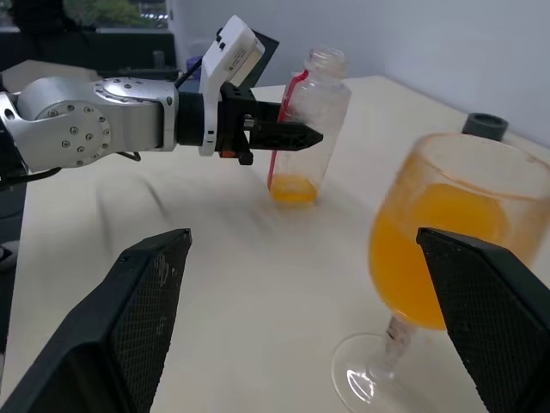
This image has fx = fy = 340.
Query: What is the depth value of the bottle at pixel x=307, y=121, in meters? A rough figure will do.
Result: ~0.32 m
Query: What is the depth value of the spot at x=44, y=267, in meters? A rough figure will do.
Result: ~0.31 m
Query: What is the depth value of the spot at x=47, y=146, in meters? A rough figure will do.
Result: ~0.25 m
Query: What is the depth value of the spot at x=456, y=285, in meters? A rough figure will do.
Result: ~0.08 m
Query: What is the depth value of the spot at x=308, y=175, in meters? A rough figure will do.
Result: ~0.37 m
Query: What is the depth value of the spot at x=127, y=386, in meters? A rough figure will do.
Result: ~0.06 m
